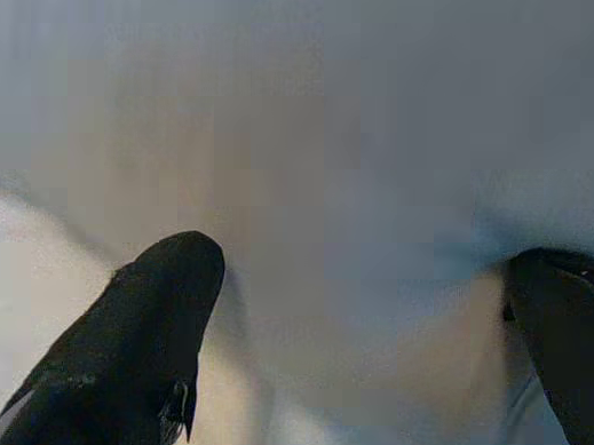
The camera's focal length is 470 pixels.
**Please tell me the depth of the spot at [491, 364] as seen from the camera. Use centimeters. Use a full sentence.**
The spot at [491, 364] lies at roughly 10.0 cm from the camera.

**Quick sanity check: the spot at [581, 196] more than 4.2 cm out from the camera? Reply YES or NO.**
YES

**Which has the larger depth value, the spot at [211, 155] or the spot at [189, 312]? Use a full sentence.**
Of the spot at [211, 155] and the spot at [189, 312], the camera is farther from the spot at [211, 155].

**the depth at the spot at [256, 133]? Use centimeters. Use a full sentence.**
From where the picture was taken, the spot at [256, 133] is about 9.6 cm away.

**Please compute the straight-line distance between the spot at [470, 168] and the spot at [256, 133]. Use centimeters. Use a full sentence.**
Taking depth into account, the spot at [470, 168] and the spot at [256, 133] are 4.3 cm apart.

